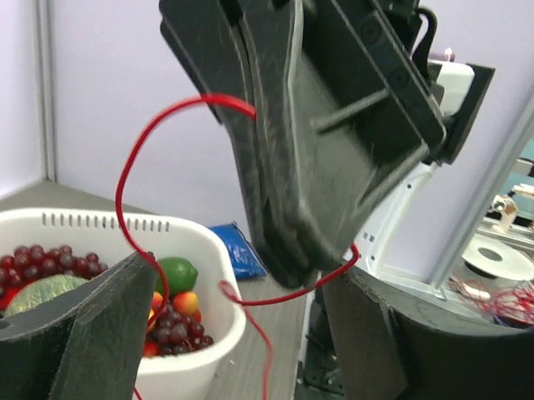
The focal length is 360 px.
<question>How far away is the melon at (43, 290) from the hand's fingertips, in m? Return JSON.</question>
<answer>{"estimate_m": 0.349}</answer>
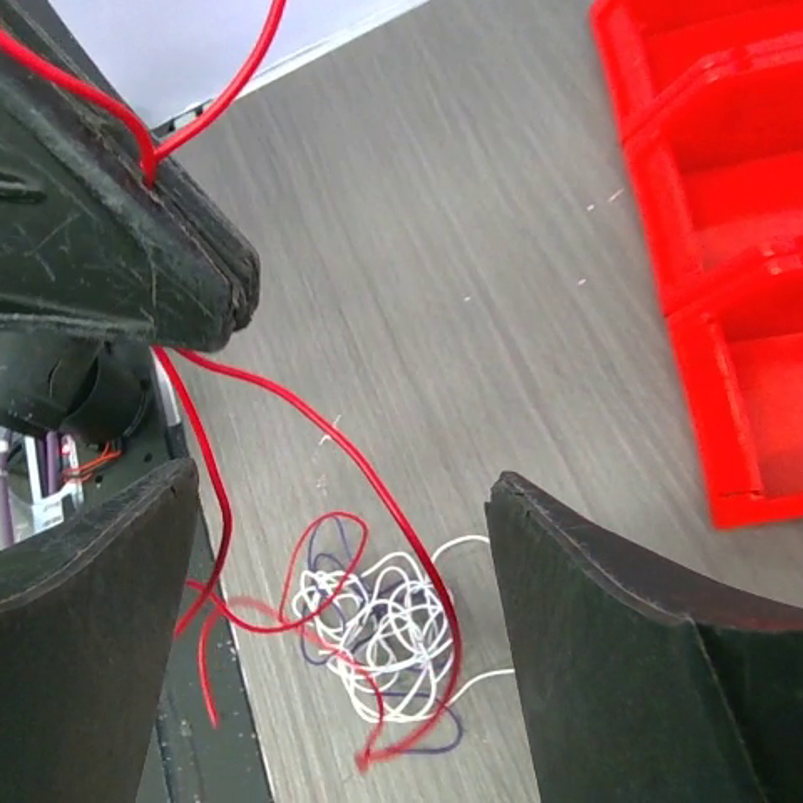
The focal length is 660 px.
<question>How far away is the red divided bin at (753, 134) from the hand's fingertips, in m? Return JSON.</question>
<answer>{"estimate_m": 0.381}</answer>
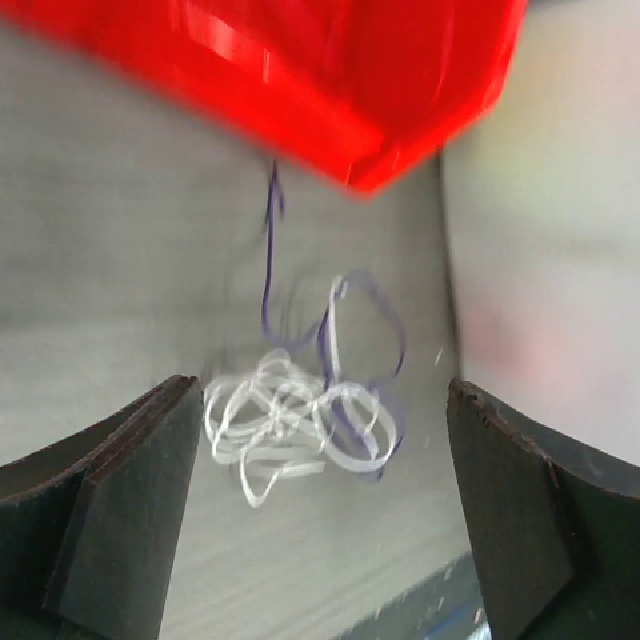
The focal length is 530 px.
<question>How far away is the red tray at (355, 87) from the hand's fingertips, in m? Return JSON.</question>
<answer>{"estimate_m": 0.140}</answer>
